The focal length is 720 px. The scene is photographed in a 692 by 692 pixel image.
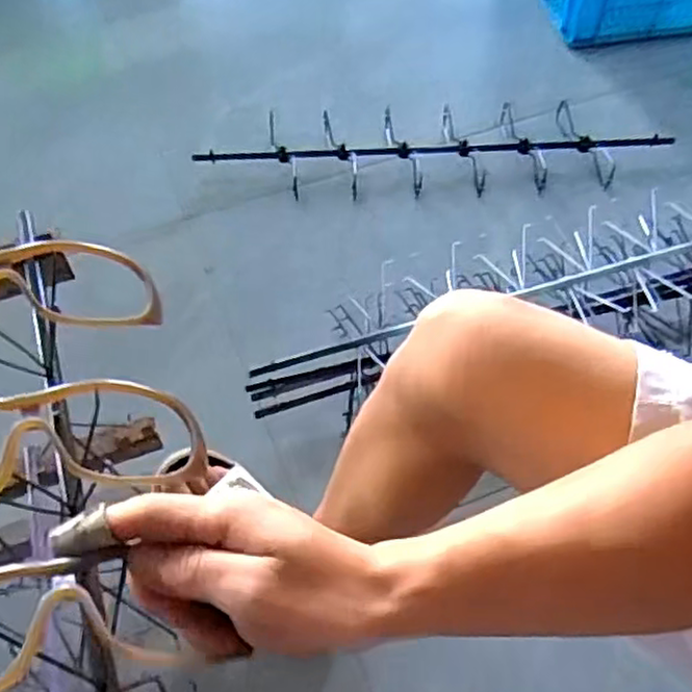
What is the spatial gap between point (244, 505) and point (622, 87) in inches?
45.42

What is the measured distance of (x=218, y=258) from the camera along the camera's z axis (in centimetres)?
101.9

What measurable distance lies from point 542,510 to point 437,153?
2.713ft

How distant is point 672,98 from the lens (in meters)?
1.227

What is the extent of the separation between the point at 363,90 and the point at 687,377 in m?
0.870

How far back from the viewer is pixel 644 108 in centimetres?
120.4

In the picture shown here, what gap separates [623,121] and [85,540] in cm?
115.6

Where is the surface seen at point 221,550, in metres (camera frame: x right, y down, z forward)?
(-0.050, 0.081, 0.280)

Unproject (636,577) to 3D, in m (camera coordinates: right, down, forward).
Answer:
(0.134, 0.107, 0.332)

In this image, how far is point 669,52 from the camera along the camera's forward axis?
4.247ft

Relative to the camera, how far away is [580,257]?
931 mm

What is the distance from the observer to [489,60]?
1.268 meters

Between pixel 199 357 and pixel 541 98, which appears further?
pixel 541 98

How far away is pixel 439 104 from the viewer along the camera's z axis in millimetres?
1153

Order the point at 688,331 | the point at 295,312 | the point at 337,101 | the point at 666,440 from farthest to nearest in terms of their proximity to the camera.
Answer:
the point at 337,101 > the point at 295,312 > the point at 688,331 > the point at 666,440

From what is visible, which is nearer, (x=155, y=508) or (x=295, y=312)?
(x=155, y=508)

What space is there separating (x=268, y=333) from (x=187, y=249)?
0.171m

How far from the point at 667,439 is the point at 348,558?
0.177 m

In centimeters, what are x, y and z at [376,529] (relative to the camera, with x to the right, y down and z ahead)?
(2.3, 14.2, 55.3)

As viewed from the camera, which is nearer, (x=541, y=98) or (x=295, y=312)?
(x=295, y=312)

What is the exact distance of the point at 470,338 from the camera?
43.0cm

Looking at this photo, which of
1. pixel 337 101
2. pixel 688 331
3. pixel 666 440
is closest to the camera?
pixel 666 440

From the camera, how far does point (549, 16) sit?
1.292 meters
